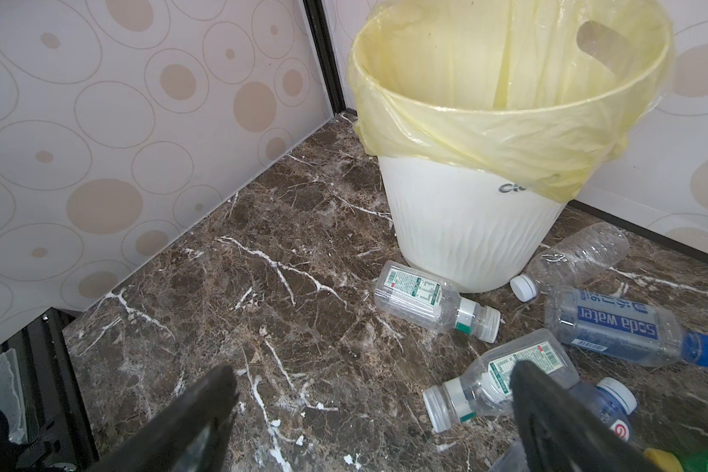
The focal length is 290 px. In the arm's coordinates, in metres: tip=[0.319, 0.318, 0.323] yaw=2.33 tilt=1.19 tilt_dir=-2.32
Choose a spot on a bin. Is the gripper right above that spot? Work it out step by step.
Bin: pixel (464, 228)
Where the gripper would land: (411, 451)
Offset right in the picture ≈ 0.077 m
Offset up in the picture ≈ 0.160 m
Picture right, in the arm's axes = (cos(yaw), sin(yaw)) = (cos(2.33), sin(2.33)) = (-0.688, 0.725)
Picture up, in the arm's axes = (-sin(yaw), cos(yaw)) = (-0.725, -0.688)
Move = offset right × picture right + offset up × picture up = 0.077 × (-0.688, 0.725) + 0.160 × (-0.725, -0.688) = (-0.169, -0.054) m
Goal = tip + move = (0.319, 0.318) + (-0.169, -0.054) = (0.150, 0.264) m
Length of the move = √((-0.169)² + (-0.054)²) = 0.177 m
Lined up (within 0.02 m)? 0.177 ≥ 0.02, so no
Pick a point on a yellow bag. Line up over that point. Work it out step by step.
Yellow bag: pixel (495, 122)
Where the gripper would land: (411, 451)
Offset right in the picture ≈ 0.083 m
Offset up in the picture ≈ 0.144 m
Picture right, in the arm's axes = (cos(yaw), sin(yaw)) = (cos(2.33), sin(2.33)) = (-0.688, 0.725)
Picture up, in the arm's axes = (-sin(yaw), cos(yaw)) = (-0.725, -0.688)
Move = offset right × picture right + offset up × picture up = 0.083 × (-0.688, 0.725) + 0.144 × (-0.725, -0.688) = (-0.162, -0.039) m
Goal = tip + move = (0.319, 0.318) + (-0.162, -0.039) = (0.157, 0.279) m
Length of the move = √((-0.162)² + (-0.039)²) = 0.167 m
Lined up to begin with (within 0.02 m)? 0.167 ≥ 0.02, so no
